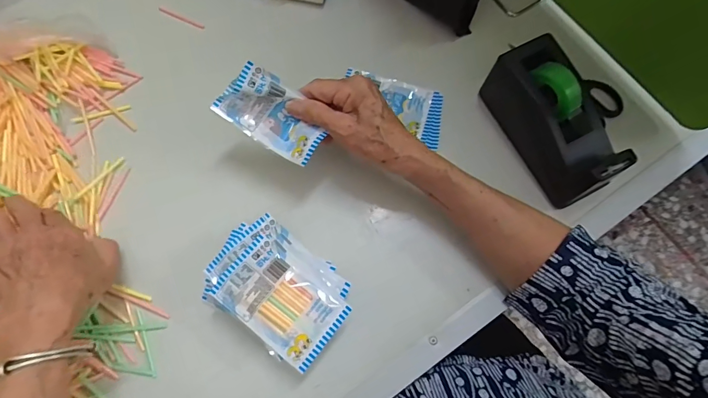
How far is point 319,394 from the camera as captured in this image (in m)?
0.364

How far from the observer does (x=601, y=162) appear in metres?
0.352

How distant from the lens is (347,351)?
37.9 centimetres

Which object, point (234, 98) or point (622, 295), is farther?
point (234, 98)

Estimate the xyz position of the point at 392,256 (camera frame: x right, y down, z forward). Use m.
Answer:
(0.038, 0.056, 0.395)

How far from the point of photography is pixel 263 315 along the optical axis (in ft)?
1.101

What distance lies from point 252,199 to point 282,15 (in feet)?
0.774

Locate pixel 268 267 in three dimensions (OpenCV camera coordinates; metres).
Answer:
(-0.073, 0.059, 0.347)

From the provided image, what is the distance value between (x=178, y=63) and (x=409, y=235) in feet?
1.250

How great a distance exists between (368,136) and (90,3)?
0.438 meters

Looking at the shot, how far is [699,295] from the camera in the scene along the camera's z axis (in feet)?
3.346

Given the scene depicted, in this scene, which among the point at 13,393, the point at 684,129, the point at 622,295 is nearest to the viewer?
the point at 13,393

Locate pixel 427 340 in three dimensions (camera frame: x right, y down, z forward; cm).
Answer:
(6.9, 13.2, 37.6)

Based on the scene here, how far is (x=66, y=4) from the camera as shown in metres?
0.510

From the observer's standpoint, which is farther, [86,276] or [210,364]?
[210,364]

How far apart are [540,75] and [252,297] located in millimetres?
322

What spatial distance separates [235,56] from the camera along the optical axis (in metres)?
0.530

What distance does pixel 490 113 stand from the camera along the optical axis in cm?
43.4

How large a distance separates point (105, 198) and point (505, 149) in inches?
16.51

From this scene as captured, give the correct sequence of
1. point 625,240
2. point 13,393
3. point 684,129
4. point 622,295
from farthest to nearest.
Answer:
point 625,240 > point 684,129 > point 622,295 > point 13,393

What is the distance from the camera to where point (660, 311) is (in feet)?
0.946

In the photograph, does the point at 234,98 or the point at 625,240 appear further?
the point at 625,240

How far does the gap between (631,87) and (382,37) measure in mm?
275
